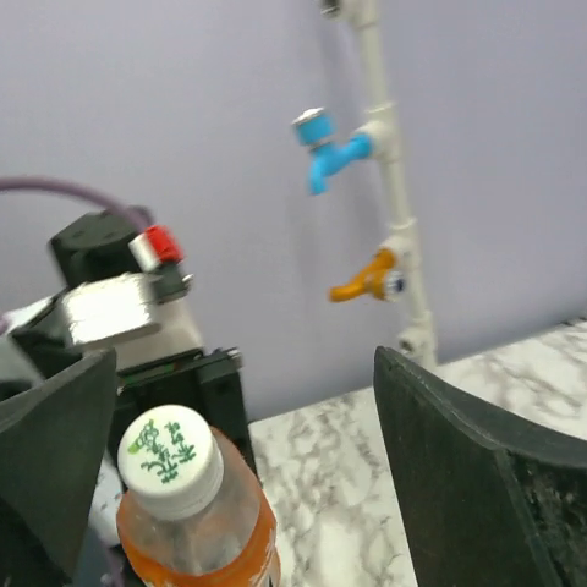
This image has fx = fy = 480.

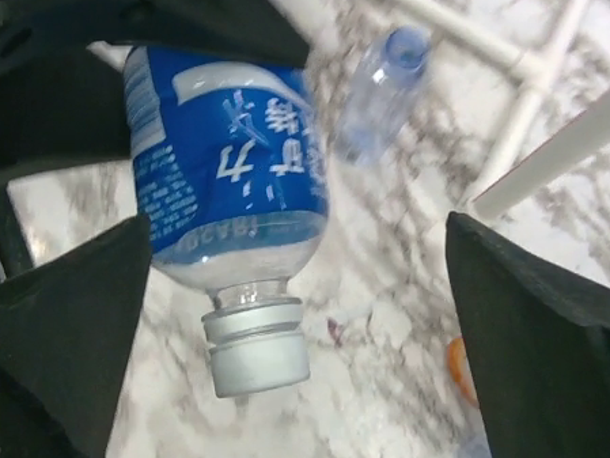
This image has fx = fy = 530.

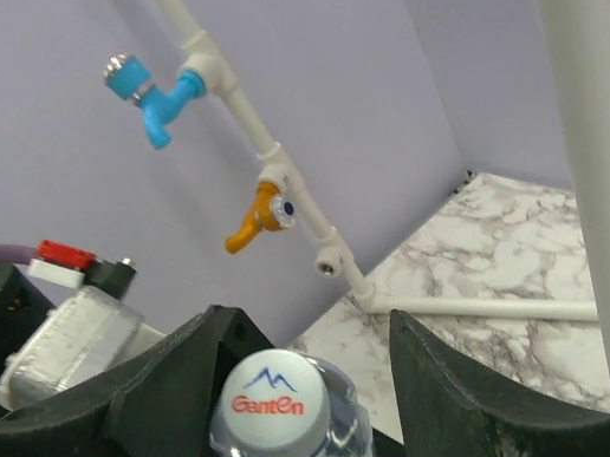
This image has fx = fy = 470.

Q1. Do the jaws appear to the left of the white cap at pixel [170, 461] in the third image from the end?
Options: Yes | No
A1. No

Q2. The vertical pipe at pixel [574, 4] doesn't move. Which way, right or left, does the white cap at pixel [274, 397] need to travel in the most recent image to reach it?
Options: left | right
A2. right

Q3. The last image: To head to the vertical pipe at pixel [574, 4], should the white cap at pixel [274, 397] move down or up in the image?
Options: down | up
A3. up

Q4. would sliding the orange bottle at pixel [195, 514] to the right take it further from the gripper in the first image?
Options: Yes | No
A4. No

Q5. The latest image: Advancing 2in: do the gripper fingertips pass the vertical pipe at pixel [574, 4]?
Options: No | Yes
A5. No

